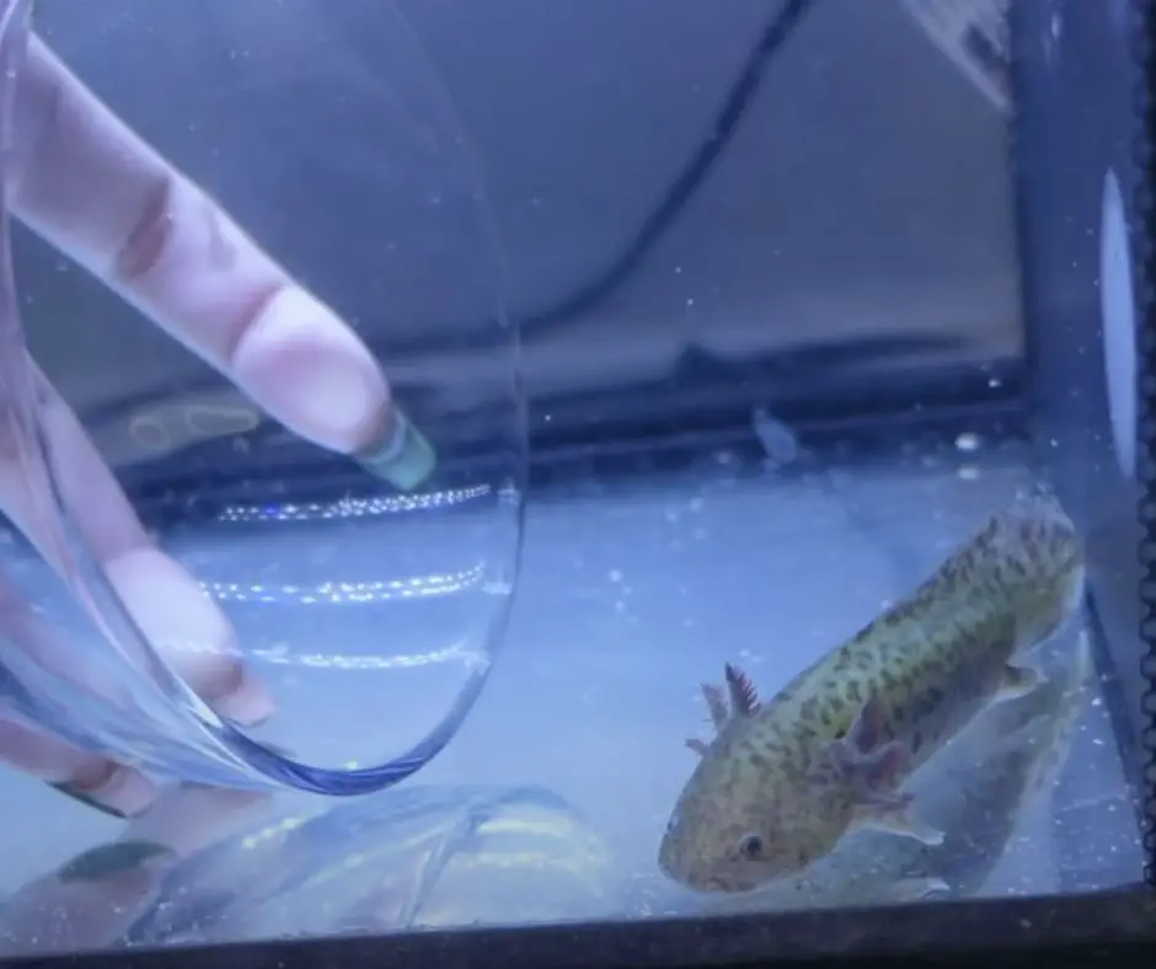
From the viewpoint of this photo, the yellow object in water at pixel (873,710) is 14.3 in away.
